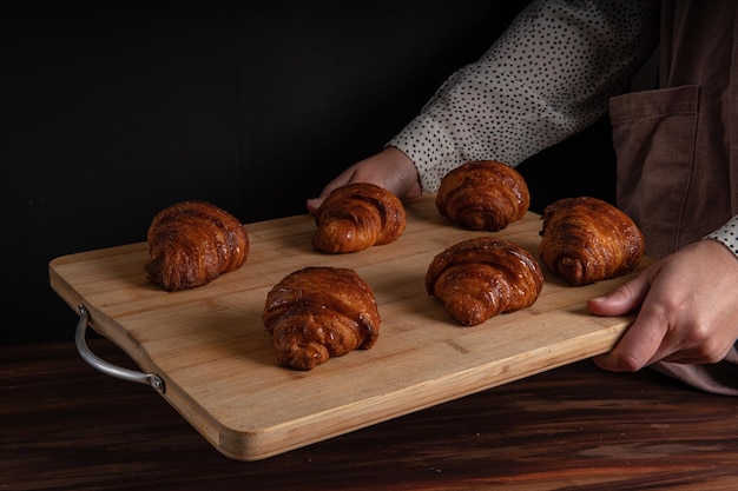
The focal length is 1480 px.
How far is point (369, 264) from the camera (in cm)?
133.0
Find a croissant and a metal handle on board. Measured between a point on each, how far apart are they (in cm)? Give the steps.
Croissant: at (320, 316), depth ≈ 112.8 cm
Metal handle on board: at (109, 365), depth ≈ 112.0 cm
Gap across the image ≈ 16.3 cm
Depth gap = 112.8 - 112.0 = 0.8 cm
Straight-line distance = sqrt(gap across the image^2 + depth gap^2) = sqrt(16.3^2 + 0.8^2) = 16.3 cm
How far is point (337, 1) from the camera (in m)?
1.65
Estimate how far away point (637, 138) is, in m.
1.55
